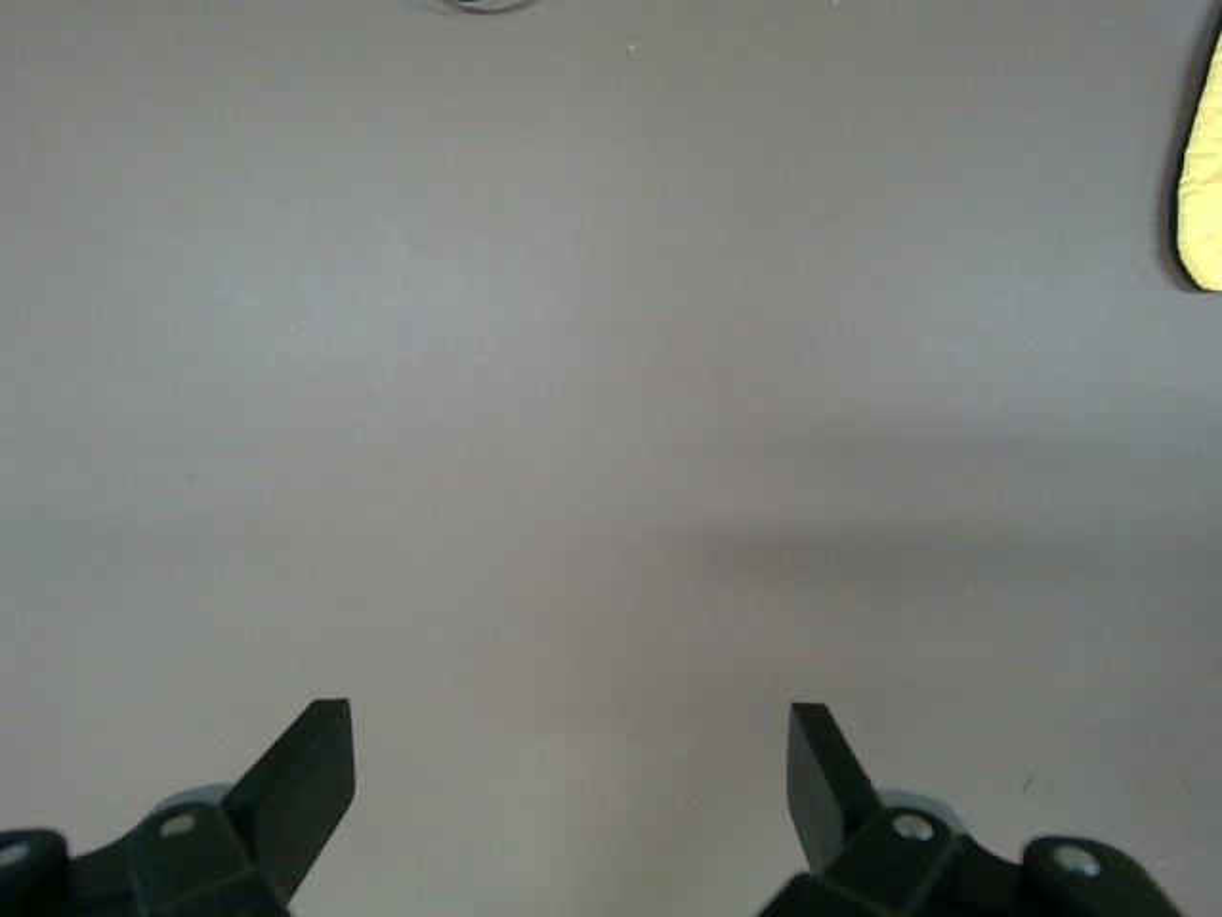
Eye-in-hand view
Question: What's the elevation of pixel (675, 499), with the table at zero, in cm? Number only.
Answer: 0.0

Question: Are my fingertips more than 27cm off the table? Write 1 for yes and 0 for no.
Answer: 1

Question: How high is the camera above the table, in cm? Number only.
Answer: 59.5

